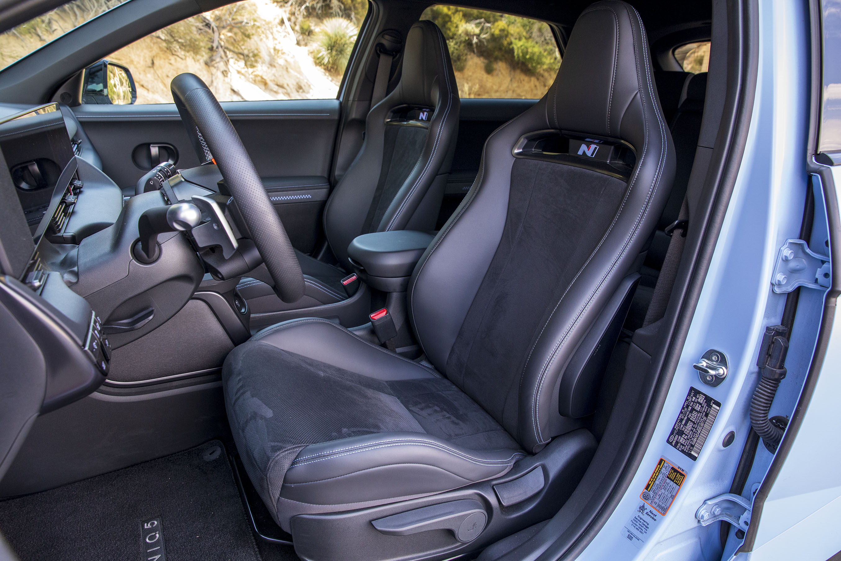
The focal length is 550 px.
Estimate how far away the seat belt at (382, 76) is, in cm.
250.4
